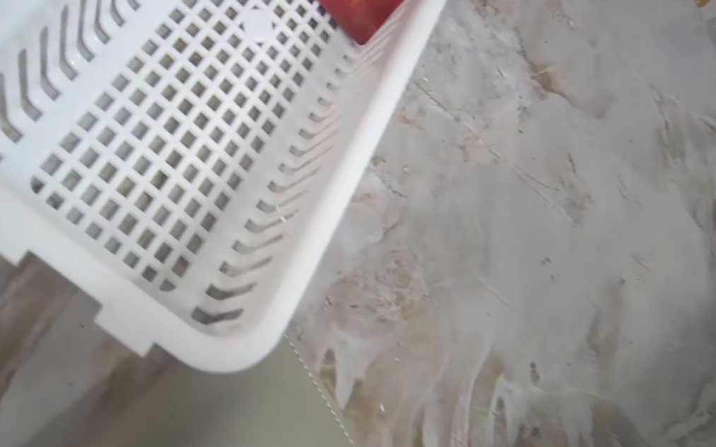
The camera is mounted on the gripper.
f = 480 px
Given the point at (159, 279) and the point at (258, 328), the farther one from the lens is the point at (159, 279).
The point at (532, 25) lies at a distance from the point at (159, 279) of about 287 mm.
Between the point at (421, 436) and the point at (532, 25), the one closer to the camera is the point at (421, 436).
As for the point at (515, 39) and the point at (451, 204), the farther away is the point at (515, 39).
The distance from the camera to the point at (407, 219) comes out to 227 mm.
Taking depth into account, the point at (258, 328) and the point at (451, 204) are 149 mm apart.
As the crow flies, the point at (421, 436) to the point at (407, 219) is 86 mm.
